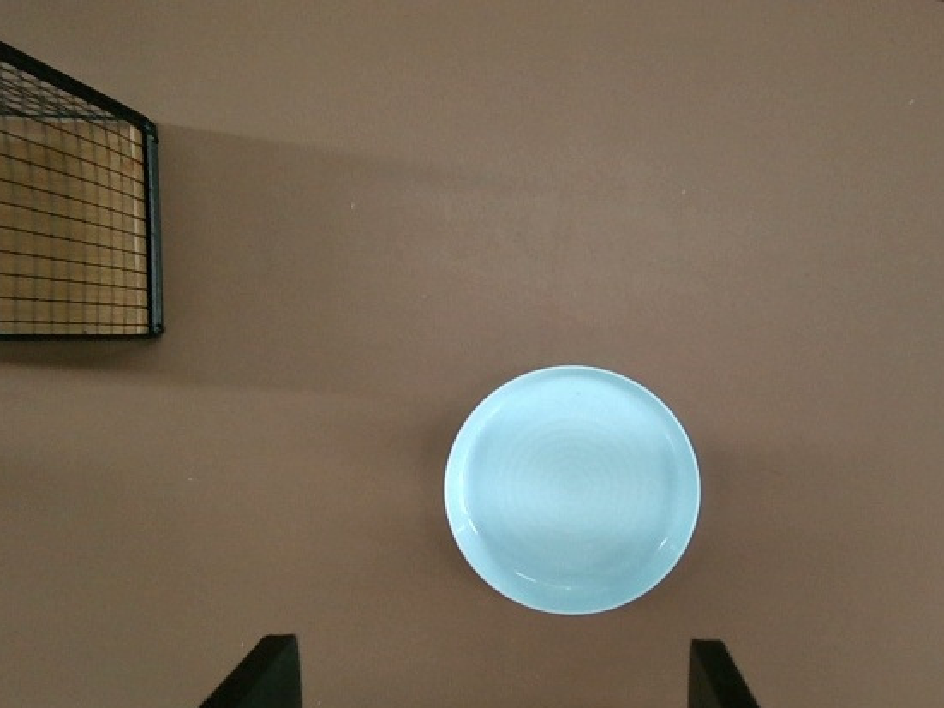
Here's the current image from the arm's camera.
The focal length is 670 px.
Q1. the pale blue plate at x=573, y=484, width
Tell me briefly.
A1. Maybe 0.184m.

